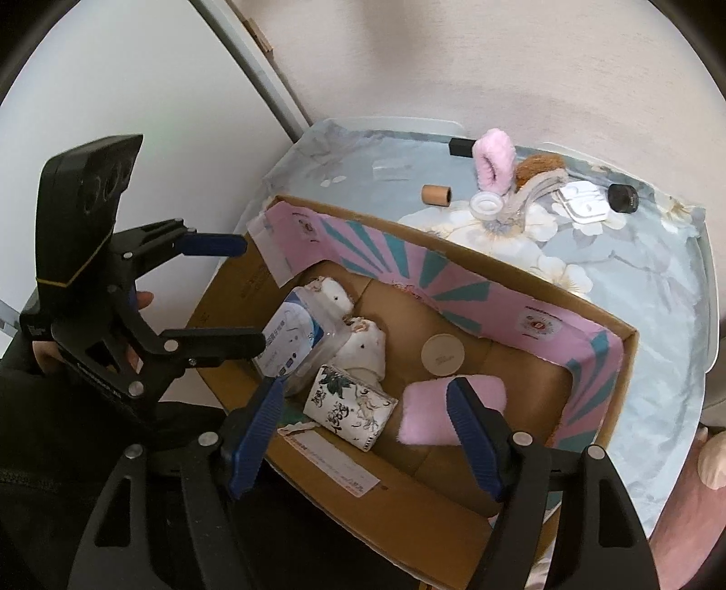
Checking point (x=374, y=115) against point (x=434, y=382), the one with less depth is point (x=434, y=382).
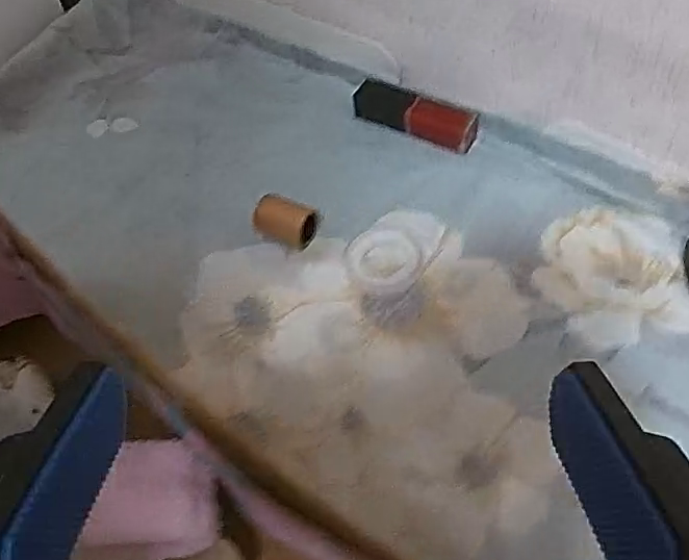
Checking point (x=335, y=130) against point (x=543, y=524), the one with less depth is point (x=543, y=524).
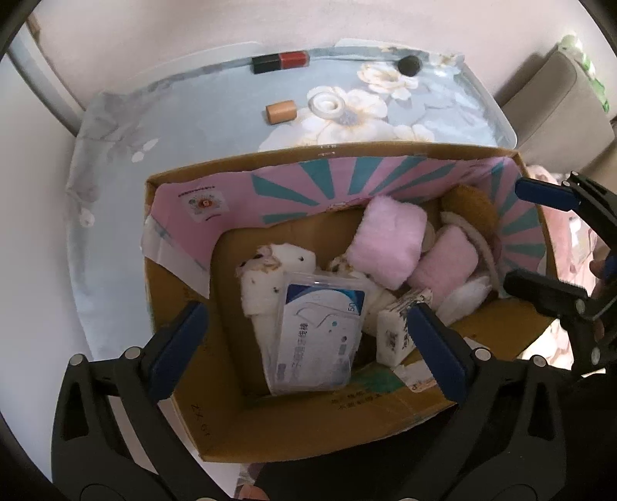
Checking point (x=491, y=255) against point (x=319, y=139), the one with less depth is point (x=491, y=255).
